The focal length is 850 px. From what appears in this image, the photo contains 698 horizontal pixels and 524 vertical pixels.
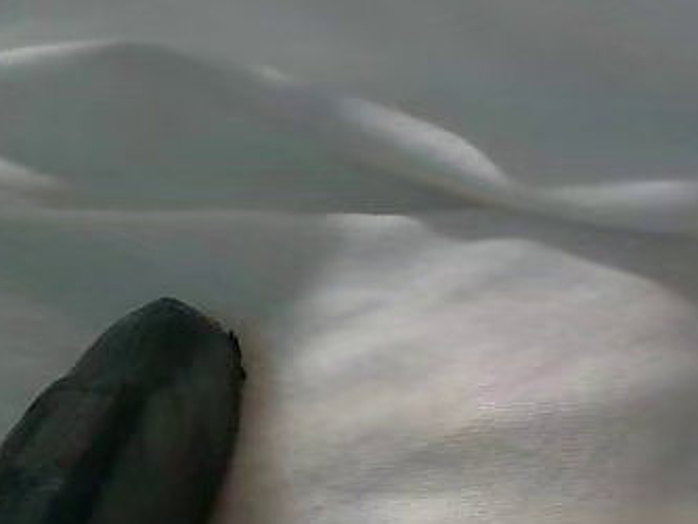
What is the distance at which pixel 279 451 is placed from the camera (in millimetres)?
91

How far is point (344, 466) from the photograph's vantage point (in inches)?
3.82

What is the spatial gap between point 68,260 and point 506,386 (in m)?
0.059

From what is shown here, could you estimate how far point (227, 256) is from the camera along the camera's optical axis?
4.23 inches

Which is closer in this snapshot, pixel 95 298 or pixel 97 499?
pixel 97 499

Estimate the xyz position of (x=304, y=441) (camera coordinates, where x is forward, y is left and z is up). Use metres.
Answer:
(0.097, 0.005, -0.021)

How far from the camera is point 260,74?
0.367 feet

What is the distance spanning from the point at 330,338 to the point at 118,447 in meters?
0.041

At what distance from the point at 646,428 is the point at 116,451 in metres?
0.053

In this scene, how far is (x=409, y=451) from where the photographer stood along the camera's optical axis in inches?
3.83

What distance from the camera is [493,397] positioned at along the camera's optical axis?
0.304 ft

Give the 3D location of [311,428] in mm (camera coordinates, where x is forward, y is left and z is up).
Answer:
(99, 4, -20)

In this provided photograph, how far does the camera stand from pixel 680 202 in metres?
0.108

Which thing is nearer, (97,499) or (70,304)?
(97,499)

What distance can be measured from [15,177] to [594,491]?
0.084 meters

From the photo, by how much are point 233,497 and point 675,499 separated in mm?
48

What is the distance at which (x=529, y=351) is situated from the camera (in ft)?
0.322

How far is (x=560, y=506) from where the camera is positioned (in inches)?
3.50

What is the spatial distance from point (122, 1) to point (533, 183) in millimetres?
60

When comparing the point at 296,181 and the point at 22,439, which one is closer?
the point at 22,439

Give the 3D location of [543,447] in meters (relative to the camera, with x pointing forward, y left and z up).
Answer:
(0.088, -0.021, -0.020)
